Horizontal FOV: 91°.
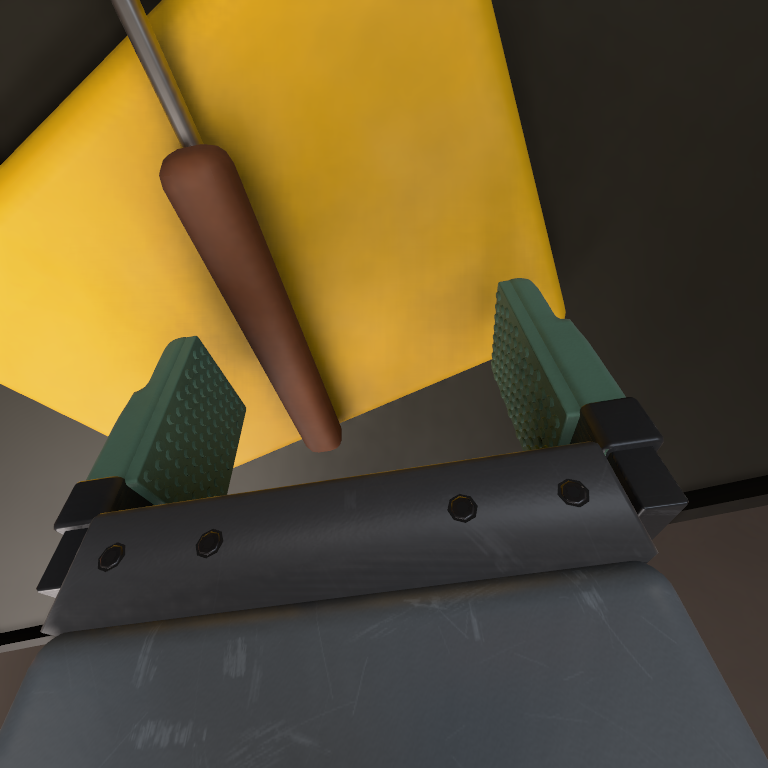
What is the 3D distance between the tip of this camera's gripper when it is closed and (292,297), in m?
0.031

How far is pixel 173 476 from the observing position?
96mm

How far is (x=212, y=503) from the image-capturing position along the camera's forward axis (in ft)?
0.227

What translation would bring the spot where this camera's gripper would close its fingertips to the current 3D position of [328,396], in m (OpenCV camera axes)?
(-0.015, 0.016, 0.035)

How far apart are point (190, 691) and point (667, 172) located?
0.199 m

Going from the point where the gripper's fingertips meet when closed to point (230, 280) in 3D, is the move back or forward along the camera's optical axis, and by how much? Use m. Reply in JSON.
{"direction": "back", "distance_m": 0.021}

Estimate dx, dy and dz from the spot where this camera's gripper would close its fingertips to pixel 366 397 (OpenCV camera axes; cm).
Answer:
(0.1, 1.7, 4.6)

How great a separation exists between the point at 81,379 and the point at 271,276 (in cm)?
10.4

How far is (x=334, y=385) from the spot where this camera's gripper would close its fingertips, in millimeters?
42

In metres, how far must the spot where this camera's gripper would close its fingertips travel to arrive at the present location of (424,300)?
0.033

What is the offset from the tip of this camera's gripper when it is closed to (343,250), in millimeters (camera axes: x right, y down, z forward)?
(-4, -33, -8)

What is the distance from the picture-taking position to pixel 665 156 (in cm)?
13.6

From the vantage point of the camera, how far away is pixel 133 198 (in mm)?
107

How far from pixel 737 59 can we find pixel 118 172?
0.187 metres

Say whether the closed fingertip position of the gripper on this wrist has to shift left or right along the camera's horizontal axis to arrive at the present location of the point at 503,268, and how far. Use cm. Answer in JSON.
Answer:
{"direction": "right", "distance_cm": 5.2}

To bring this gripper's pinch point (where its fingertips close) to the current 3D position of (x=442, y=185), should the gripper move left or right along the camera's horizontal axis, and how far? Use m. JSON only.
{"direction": "right", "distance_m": 0.027}

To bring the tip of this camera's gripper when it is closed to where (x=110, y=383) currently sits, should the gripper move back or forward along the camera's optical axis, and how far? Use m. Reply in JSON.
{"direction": "forward", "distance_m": 0.027}

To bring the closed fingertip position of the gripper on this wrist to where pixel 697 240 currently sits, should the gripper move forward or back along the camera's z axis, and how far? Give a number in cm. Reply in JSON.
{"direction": "forward", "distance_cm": 3.1}

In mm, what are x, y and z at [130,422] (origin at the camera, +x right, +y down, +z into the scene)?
(-65, 10, 96)

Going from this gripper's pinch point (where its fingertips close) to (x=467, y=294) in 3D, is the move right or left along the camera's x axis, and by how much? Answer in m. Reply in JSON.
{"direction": "right", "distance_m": 0.041}
